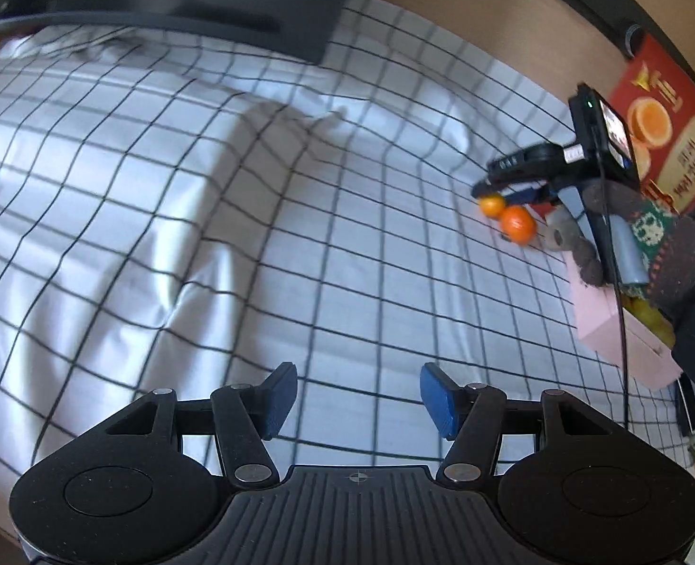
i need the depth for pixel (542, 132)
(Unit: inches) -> ~17.9 inches
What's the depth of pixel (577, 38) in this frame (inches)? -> ~13.2 inches
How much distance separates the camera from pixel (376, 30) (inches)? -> ~15.0 inches
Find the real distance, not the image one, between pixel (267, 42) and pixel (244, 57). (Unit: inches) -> ~4.1 inches
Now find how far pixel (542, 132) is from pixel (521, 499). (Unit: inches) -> ~22.0 inches
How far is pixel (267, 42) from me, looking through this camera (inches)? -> ~11.3 inches
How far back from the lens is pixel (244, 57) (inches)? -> ~14.4 inches
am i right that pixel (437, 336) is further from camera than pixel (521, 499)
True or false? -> true
